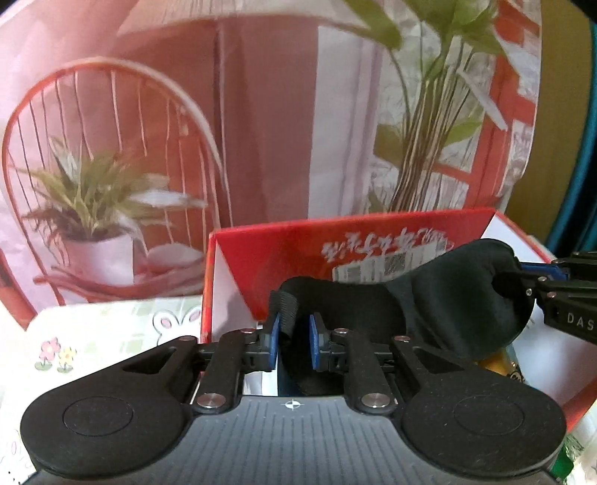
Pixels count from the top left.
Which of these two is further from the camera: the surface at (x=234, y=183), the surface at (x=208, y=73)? The surface at (x=234, y=183).
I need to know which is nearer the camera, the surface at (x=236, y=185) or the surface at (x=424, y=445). The surface at (x=424, y=445).
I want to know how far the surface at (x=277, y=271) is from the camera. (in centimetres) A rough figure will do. Around 25 centimeters.
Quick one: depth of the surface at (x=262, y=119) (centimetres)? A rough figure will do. Around 30 centimeters.
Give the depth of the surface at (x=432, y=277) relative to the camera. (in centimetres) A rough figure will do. Around 19 centimeters.
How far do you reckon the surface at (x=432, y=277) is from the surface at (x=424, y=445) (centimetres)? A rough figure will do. Around 17 centimeters.
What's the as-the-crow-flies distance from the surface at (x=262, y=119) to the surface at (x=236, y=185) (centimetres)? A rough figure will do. Around 9 centimeters.
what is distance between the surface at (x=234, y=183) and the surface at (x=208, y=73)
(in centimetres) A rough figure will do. Around 14 centimeters.
